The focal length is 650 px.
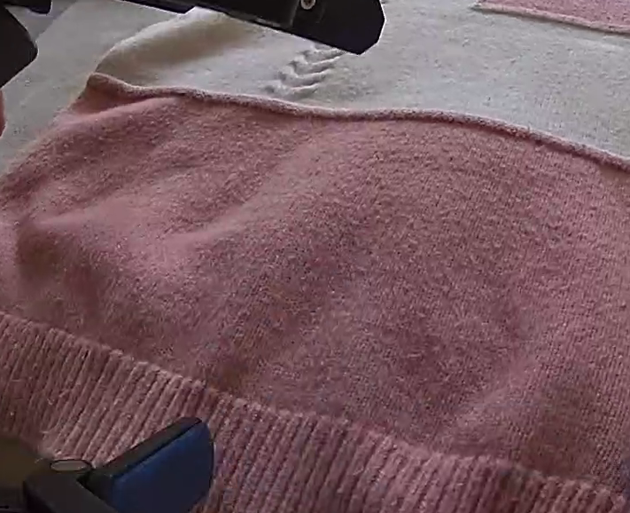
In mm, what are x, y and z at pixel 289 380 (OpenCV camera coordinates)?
(-7, 33, 175)

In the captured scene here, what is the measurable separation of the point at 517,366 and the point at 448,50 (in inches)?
6.34

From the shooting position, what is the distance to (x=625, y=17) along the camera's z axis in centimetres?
27.9

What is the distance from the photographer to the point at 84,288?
0.211 m

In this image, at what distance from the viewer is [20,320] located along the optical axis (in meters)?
0.209

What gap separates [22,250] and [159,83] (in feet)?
0.345

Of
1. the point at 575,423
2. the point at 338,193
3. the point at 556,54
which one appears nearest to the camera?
the point at 575,423

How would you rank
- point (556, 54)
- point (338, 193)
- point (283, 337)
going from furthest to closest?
point (556, 54) > point (338, 193) > point (283, 337)

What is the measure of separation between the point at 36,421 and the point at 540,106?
0.680 ft

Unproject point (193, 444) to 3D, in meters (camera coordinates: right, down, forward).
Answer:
(-0.024, 0.035, 0.122)

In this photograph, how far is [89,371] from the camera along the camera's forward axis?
18.9 centimetres

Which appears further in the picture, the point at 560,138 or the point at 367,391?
the point at 560,138

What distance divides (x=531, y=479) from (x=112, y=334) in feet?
0.418

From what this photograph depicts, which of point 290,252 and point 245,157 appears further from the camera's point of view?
point 245,157

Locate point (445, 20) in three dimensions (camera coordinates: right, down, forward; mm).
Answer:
(58, -111, 293)

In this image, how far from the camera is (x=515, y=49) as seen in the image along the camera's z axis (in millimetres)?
268

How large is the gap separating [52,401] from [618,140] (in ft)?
0.690

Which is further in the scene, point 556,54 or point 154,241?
point 556,54

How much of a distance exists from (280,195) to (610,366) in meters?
0.121

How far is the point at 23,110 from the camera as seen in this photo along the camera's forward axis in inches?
12.15

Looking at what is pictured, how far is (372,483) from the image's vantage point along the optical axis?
15.2 cm

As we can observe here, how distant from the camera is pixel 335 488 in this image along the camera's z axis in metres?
0.154

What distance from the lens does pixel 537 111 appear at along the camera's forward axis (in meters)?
0.235
